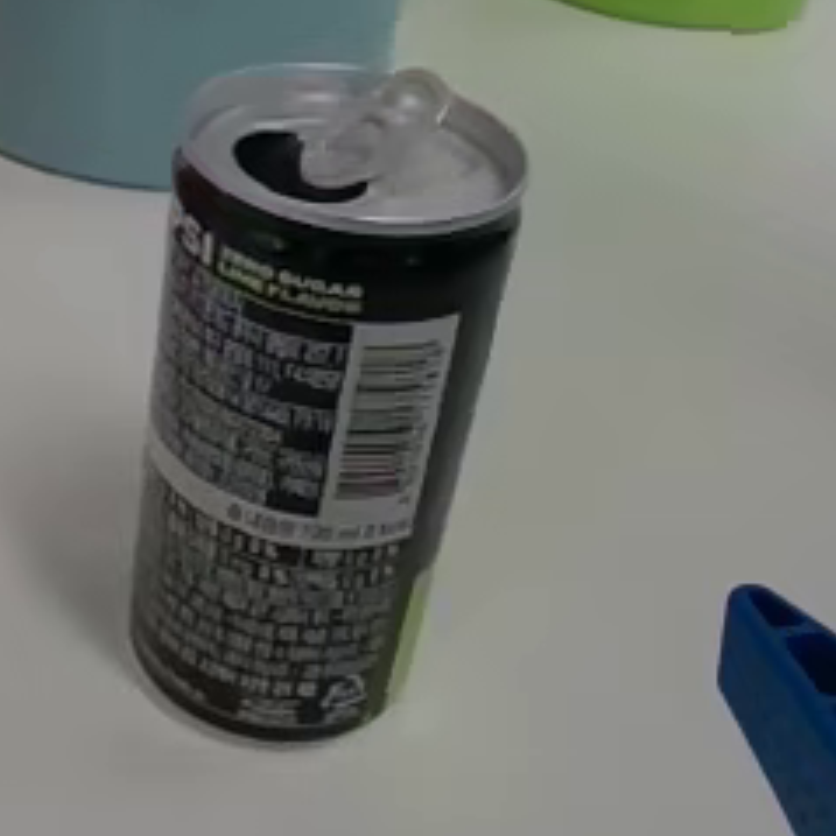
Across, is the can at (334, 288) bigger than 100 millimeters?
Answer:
No.
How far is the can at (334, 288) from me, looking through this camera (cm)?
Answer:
18.8 centimeters.
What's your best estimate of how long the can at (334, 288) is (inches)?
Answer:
4.4 inches.
